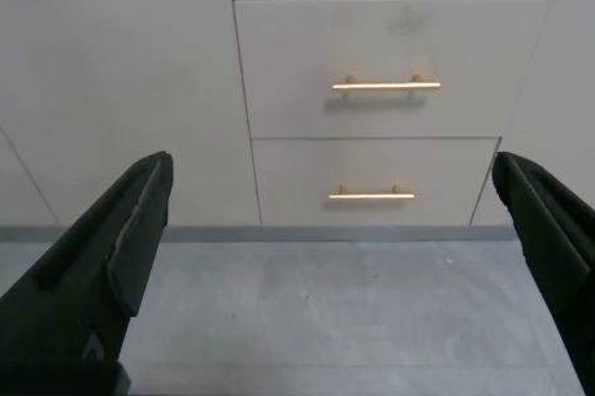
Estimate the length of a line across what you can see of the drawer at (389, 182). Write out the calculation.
True size ≈ 41.9 cm
Edge pixels: (259, 183), (482, 182)
Size in the image = sqrt((482 - 259)^2 + (183 - 182)^2) = 223 px
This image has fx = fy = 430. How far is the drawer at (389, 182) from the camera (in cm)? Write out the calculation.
Depth = focal length * true size / size in the image = 430 * 41.9 / 223 = 80.8 cm
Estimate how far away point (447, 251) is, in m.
0.85
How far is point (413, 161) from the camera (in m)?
0.76
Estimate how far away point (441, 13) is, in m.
0.57
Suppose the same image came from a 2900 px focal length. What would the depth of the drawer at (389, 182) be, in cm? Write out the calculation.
Depth = focal length * true size / size in the image = 2900 * 41.9 / 223 = 544.9 cm
